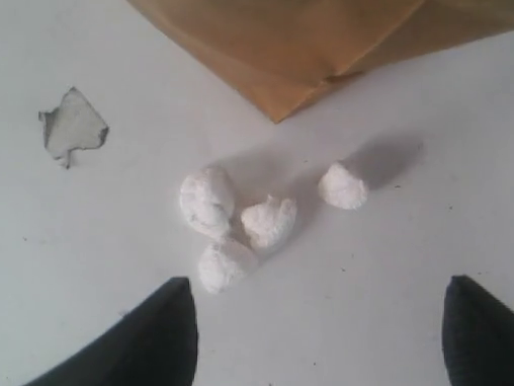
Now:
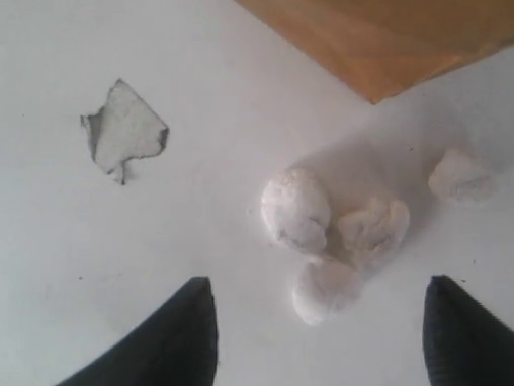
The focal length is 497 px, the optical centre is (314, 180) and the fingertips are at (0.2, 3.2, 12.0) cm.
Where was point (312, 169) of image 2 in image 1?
[223, 169]
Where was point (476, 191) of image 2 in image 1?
[353, 199]
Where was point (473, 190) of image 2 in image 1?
[351, 198]
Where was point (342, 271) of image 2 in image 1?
[241, 251]
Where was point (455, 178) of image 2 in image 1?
[337, 187]
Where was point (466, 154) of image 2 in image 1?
[346, 168]
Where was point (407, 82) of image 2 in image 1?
[290, 107]
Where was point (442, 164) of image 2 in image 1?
[327, 175]
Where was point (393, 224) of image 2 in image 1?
[283, 216]
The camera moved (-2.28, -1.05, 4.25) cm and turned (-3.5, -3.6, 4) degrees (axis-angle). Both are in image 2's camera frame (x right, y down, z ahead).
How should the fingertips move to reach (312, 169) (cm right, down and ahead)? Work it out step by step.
In image 1: (223, 169)
Lens distortion: small
Without the rotation = (223, 169) rotated by (3.5, 3.6, -4) degrees = (253, 144)
Parallax in x = 253 − 312 = -59 px
Pixels from centre = 253 − 314 = -61 px
Depth = (focal length × move right − pixels from centre × move ahead) ÷ parallax = (497 × (-2.28) − (-61) × 4.25) ÷ (-59) = (-1133.16 − (-259.25)) ÷ (-59) = -873.91 ÷ (-59) = 14.8 cm
Right of the camera = (x − centre x) × depth ÷ focal length = (312 − 314) × 14.8 ÷ 497 = -0.1 cm
Down from the camera = (y − centre y) × depth ÷ focal length = (169 − 180) × 14.8 ÷ 497 = -0.3 cm
Offset = (right, down, depth) − fingertips = (-0.1, -0.3, 14.8) − (0.2, 3.2, 12.0) = (-0.3, -3.5, 2.8) cm
Between the fingers? no
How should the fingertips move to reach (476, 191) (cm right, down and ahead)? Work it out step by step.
In image 1: (353, 199)
Lens distortion: small
Without the rotation = (353, 199) rotated by (3.5, 3.6, -4) degrees = (385, 165)
Parallax in x = 385 − 476 = -91 px
Pixels from centre = 385 − 314 = 71 px
Depth = (focal length × move right − pixels from centre × move ahead) ÷ parallax = (497 × (-2.28) − 71 × 4.25) ÷ (-91) = (-1133.16 − 301.75) ÷ (-91) = -1434.91 ÷ (-91) = 15.8 cm
Right of the camera = (x − centre x) × depth ÷ focal length = (476 − 314) × 15.8 ÷ 497 = 5.2 cm
Down from the camera = (y − centre y) × depth ÷ focal length = (191 − 180) × 15.8 ÷ 497 = 0.3 cm
Offset = (right, down, depth) − fingertips = (5.2, 0.3, 15.8) − (0.2, 3.2, 12.0) = (5.0, -2.9, 3.8) cm
Between the fingers? no
